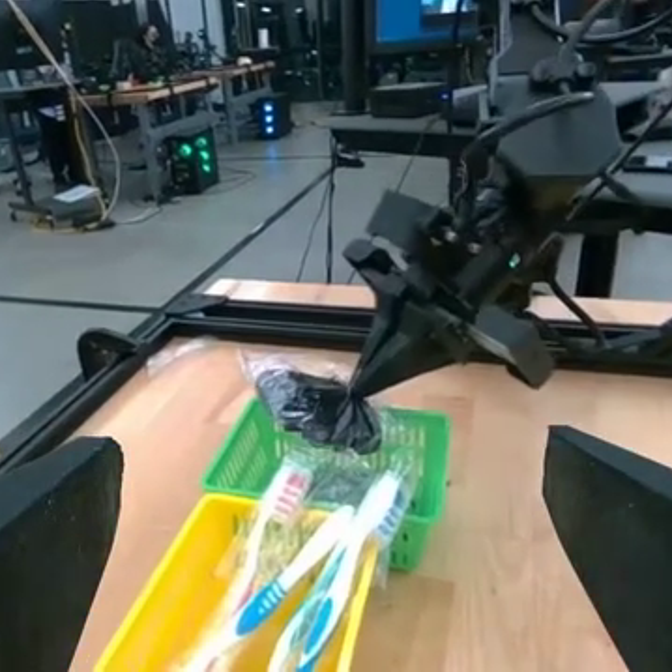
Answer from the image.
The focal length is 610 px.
- What tool-frame translation puts the tip on the yellow tray near 167,618? (Unit: centimeters) Answer in JSON. Count left and up and forward as positive.
- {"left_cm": 6.9, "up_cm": -19.9, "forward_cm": 16.2}
- What tool-frame translation puts the tip on the green tray near 242,468? (Unit: centimeters) Answer in JSON. Positive means left and up and forward.
- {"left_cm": 3.5, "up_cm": -18.4, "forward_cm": 28.9}
